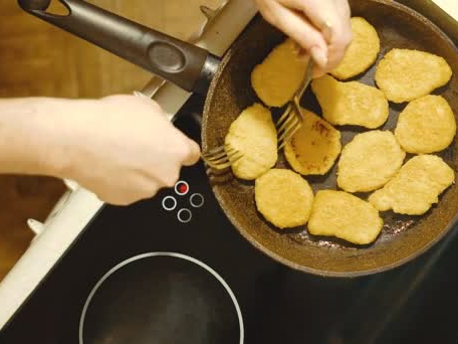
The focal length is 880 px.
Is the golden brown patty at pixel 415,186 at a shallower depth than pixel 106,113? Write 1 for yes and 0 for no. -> 0
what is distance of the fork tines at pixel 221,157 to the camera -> 0.758 metres
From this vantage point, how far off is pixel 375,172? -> 0.803 metres
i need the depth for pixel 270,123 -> 0.788 metres
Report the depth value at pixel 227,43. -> 0.746 metres
